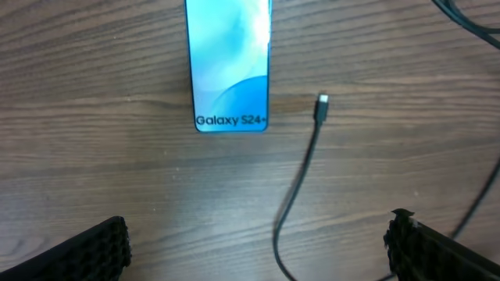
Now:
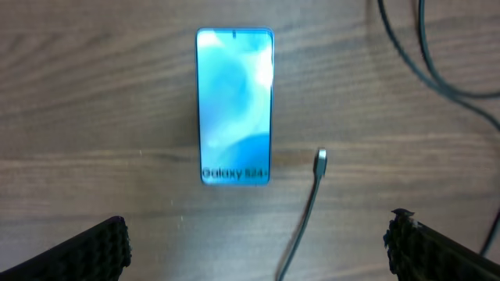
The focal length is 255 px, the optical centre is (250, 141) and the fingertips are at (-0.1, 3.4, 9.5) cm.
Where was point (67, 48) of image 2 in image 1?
out of view
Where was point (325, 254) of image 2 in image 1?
[324, 203]
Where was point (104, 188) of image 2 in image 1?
[93, 139]
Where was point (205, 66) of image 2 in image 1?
out of view
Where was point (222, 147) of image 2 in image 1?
[216, 93]
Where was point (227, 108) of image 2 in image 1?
[221, 50]
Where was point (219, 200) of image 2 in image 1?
[216, 149]
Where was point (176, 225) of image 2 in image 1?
[171, 175]
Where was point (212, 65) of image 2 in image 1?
out of view
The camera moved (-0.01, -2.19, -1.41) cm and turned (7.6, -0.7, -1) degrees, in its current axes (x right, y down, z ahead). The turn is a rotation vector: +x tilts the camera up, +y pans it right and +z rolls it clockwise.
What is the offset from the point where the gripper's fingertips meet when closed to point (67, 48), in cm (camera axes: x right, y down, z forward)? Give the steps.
Same point in image 1: out of view, so can't triangulate
Depth ≈ 24.6 cm
Right of the camera ≈ -17.9 cm
Down from the camera ≈ -9.0 cm
From the fingertips = (right, down, depth) - fingertips = (-17.9, -9.0, 24.6) - (-0.1, 3.4, 9.5) = (-17.8, -12.4, 15.1) cm
Between the fingers? no
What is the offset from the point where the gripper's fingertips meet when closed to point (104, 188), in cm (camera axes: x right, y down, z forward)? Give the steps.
Same point in image 1: (93, 139)
Lens distortion: small
Without the rotation = (93, 139) rotated by (-7.6, 0.7, 1) degrees = (96, 170)
Shift in y = 170 - 188 = -18 px
Pixels from centre = 170 - 141 = 29 px
Depth = (focal length × move down - pixels from centre × move ahead) / shift = (255 × (-2.19) - 29 × (-1.41)) / (-18) = (-558.45 - (-40.89)) / (-18) = -517.56 / (-18) = 28.8 cm
Right of the camera ≈ -16.8 cm
Down from the camera ≈ 5.4 cm
From the fingertips = (right, down, depth) - fingertips = (-16.8, 5.4, 28.8) - (-0.1, 3.4, 9.5) = (-16.7, 2.0, 19.3) cm
Between the fingers? no
